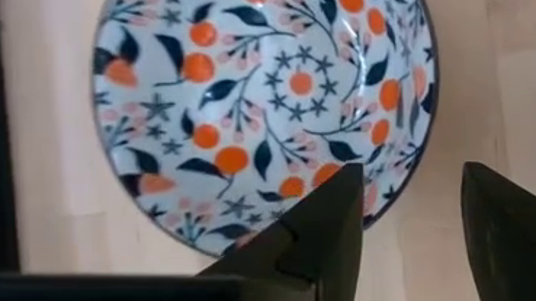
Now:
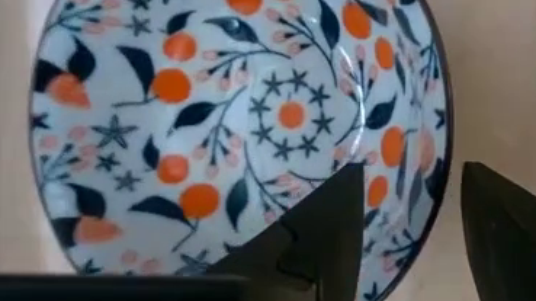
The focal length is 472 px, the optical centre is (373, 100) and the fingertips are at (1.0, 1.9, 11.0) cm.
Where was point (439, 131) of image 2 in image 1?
[428, 64]
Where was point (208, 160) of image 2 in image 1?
[234, 127]
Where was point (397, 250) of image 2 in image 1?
[405, 158]
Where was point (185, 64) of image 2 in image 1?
[208, 49]
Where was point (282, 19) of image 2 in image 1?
[288, 4]
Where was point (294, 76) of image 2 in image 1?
[300, 51]
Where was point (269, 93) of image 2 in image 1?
[280, 68]
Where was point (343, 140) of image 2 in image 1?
[347, 98]
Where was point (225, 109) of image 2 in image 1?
[245, 84]
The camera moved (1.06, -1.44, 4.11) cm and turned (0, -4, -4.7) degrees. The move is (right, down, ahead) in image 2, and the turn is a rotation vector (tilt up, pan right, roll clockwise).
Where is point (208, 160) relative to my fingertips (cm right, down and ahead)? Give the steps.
Match in image 1: (234, 127)
Lens distortion: small
Without the rotation = (234, 127) rotated by (0, 4, 4.7) degrees = (267, 117)
Shift in x = 267 - 208 = 59 px
Pixels from centre = 267 - 373 = -106 px
Depth = (focal length * move right - pixels from centre * move ahead) / shift = (472 * 1.06 - (-106) * 4.11) / 59 = (500.32 - (-435.66)) / 59 = 935.98 / 59 = 15.9 cm
Right of the camera = (x - centre x) * depth / focal length = (208 - 373) * 15.9 / 472 = -5.6 cm
Down from the camera = (y - centre y) * depth / focal length = (160 - 100) * 15.9 / 472 = 2.0 cm
Offset = (right, down, depth) - fingertips = (-5.6, 2.0, 15.9) - (1.0, 1.9, 11.0) = (-6.6, 0.1, 4.9) cm
Between the fingers? no
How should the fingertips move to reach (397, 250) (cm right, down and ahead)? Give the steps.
Match in image 1: (405, 158)
Lens distortion: small
Without the rotation = (405, 158) rotated by (0, 4, 4.7) degrees = (433, 162)
Shift in y = 162 - 250 = -88 px
Pixels from centre = 162 - 100 = 62 px
Depth = (focal length * move down - pixels from centre * move ahead) / shift = (472 * (-1.44) - 62 * 4.11) / (-88) = (-679.68 - 254.82) / (-88) = -934.5 / (-88) = 10.6 cm
Right of the camera = (x - centre x) * depth / focal length = (397 - 373) * 10.6 / 472 = 0.5 cm
Down from the camera = (y - centre y) * depth / focal length = (250 - 100) * 10.6 / 472 = 3.4 cm
Offset = (right, down, depth) - fingertips = (0.5, 3.4, 10.6) - (1.0, 1.9, 11.0) = (-0.5, 1.5, -0.4) cm
Between the fingers? maybe
